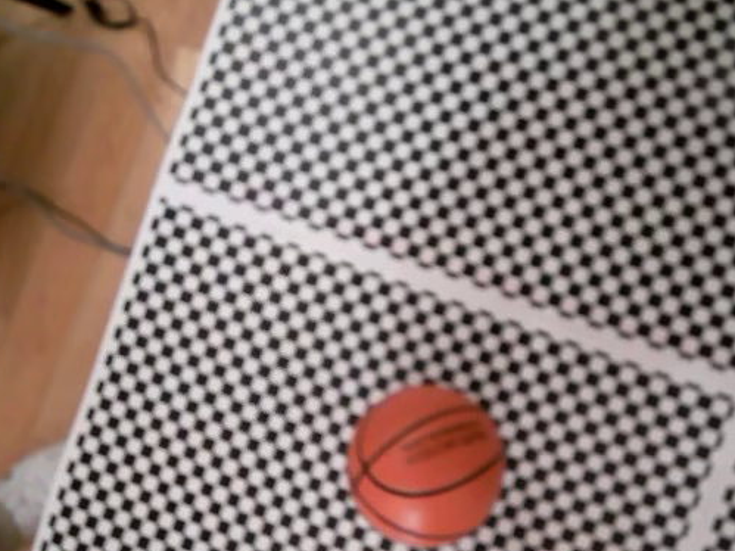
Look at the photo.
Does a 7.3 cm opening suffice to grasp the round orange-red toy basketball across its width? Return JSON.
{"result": true}
